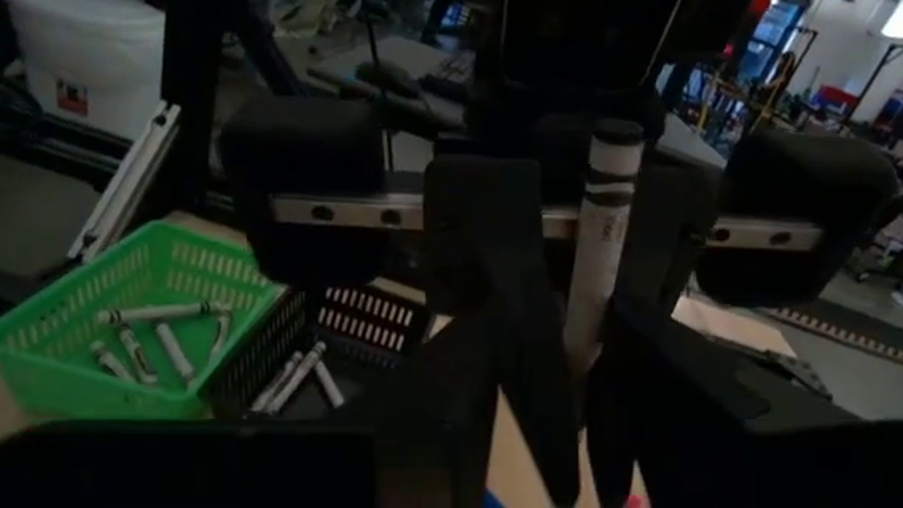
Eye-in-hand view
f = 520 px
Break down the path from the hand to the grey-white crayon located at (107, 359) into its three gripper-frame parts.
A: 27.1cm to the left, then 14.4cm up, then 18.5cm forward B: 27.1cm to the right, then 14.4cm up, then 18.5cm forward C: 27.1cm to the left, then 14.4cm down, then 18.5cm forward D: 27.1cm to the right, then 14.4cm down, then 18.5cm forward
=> C
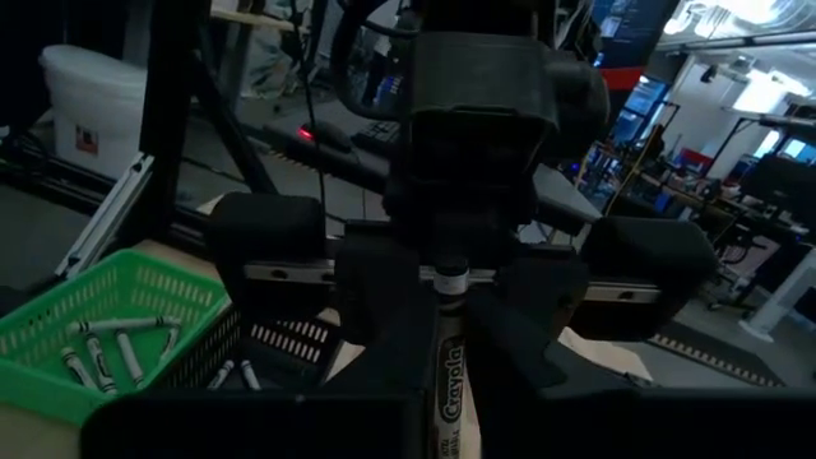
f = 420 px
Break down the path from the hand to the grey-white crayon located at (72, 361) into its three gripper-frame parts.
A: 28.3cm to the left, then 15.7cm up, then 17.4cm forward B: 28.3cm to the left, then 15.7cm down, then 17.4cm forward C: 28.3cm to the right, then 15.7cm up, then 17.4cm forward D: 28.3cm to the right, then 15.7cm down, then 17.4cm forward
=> B
